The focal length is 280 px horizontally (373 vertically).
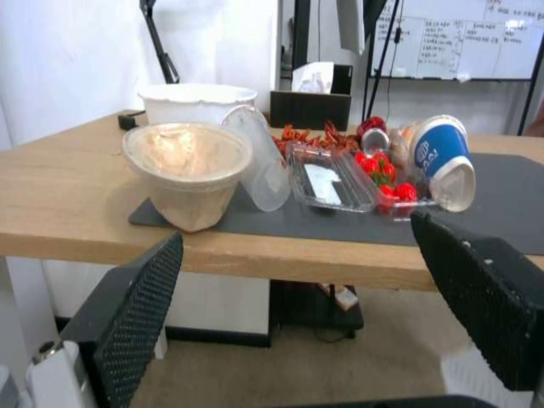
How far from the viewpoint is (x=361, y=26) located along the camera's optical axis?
1197 mm

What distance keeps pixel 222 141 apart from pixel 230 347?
3.027ft

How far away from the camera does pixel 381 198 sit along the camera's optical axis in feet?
1.10

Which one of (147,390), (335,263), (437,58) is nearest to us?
(335,263)

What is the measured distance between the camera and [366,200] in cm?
34.5

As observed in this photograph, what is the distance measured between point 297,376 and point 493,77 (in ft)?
9.00

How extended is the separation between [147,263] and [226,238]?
0.22 metres

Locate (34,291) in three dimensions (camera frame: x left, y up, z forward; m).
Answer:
(0.892, -0.227, 1.027)

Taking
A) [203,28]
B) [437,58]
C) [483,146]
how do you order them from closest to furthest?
[483,146], [203,28], [437,58]

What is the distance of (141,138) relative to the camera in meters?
0.36

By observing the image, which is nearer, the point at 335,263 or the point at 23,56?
the point at 335,263

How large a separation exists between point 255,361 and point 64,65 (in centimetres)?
102.0

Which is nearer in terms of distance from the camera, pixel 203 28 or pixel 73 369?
pixel 73 369

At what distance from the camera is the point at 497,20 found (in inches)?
90.92

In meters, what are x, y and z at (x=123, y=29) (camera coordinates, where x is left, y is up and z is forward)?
(0.443, 0.407, 0.814)

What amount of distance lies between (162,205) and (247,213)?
0.11 meters

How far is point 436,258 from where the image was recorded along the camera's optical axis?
0.10 m

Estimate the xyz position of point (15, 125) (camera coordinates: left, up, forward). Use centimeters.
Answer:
(86.4, 21.7, 91.7)

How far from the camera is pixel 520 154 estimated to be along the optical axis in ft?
2.05

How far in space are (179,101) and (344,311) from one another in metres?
1.04

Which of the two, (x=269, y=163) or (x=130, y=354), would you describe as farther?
(x=269, y=163)

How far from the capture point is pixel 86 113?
0.90 m

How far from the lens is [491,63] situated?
2424 mm
